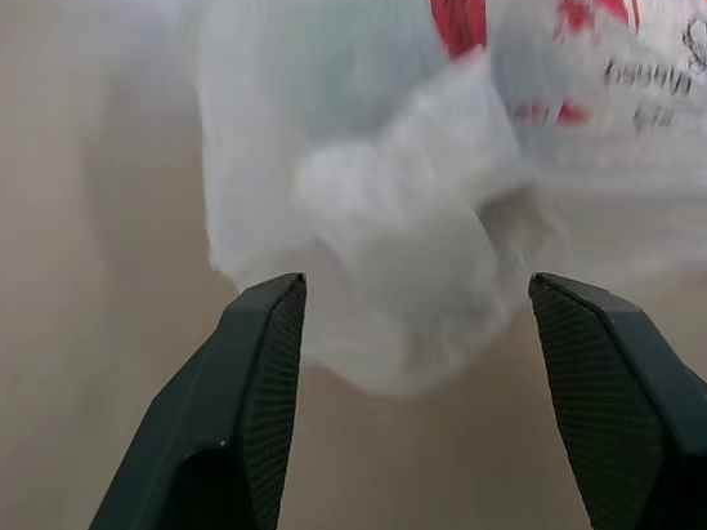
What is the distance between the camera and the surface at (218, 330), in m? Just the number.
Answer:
0.073
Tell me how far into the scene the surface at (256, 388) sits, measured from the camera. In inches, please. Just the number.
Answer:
2.6
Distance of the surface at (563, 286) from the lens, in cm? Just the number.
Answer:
9.3
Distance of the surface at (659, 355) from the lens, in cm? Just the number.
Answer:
6.6
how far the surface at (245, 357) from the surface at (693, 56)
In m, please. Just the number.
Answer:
0.231
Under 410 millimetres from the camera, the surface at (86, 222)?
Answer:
yep
